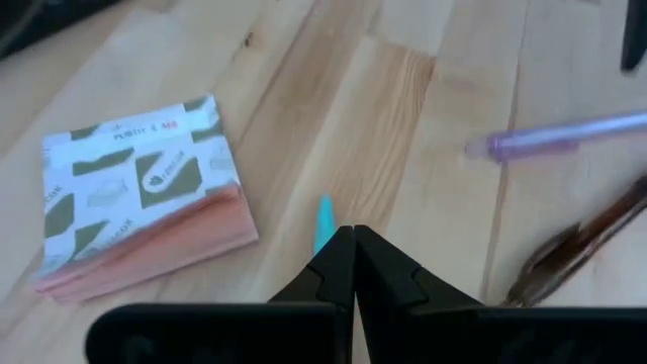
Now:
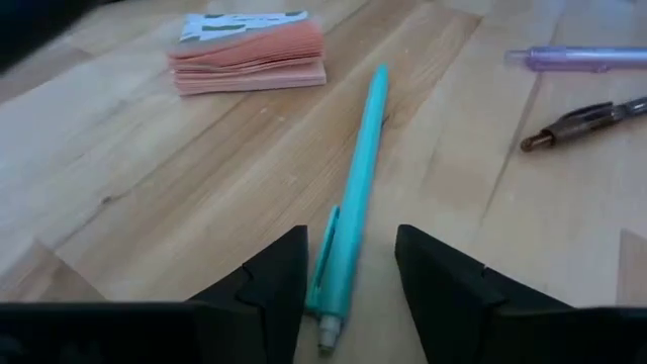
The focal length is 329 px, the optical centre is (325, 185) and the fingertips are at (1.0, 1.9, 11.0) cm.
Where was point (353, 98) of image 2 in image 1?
[297, 259]
